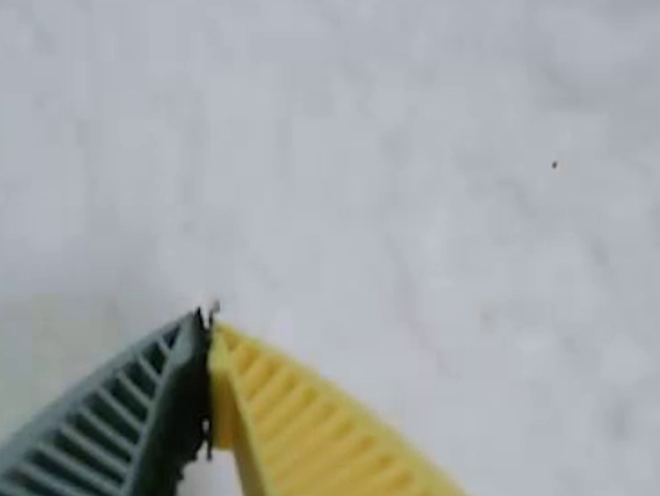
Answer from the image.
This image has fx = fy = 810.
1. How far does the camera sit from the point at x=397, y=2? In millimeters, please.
150 mm
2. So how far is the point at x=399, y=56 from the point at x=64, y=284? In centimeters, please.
7.3 cm
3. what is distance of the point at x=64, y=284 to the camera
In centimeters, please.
14.2 cm
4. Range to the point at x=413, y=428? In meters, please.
0.141 m
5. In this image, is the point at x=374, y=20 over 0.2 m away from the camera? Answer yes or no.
No
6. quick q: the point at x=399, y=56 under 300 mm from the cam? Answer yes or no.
Yes
